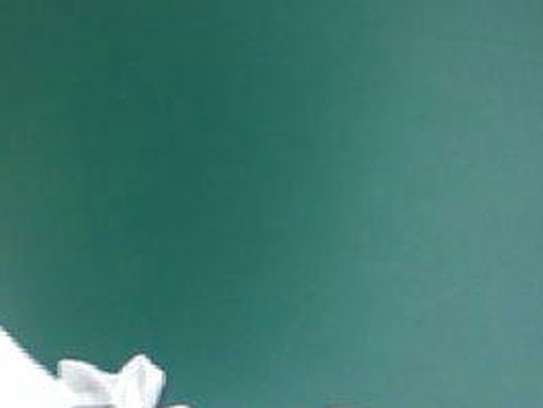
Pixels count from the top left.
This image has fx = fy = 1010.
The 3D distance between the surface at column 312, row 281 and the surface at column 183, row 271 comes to 6 centimetres.
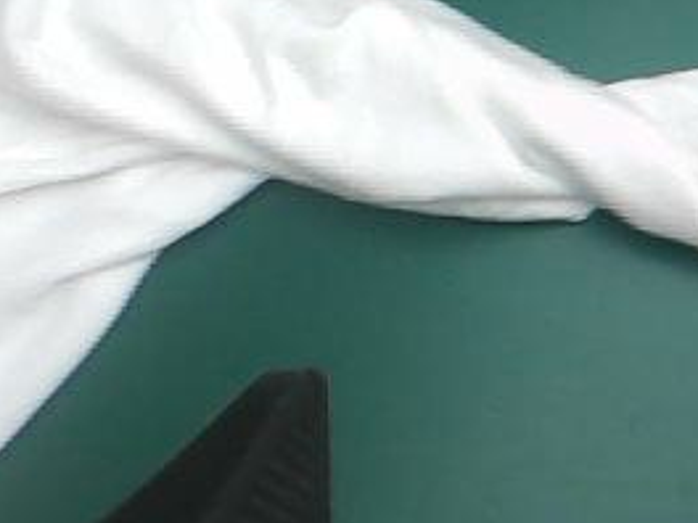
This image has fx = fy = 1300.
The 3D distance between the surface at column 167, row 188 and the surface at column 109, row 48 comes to 5 centimetres.
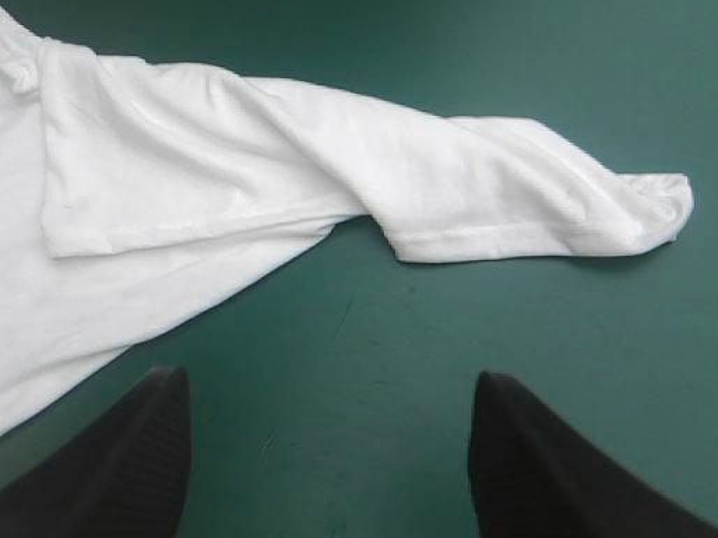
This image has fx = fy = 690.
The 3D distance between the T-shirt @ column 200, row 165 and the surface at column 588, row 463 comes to 36 centimetres.
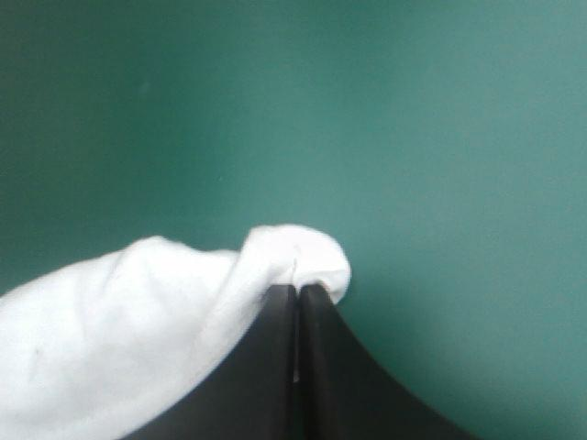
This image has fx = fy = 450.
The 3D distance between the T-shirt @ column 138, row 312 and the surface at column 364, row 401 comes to 8 centimetres.
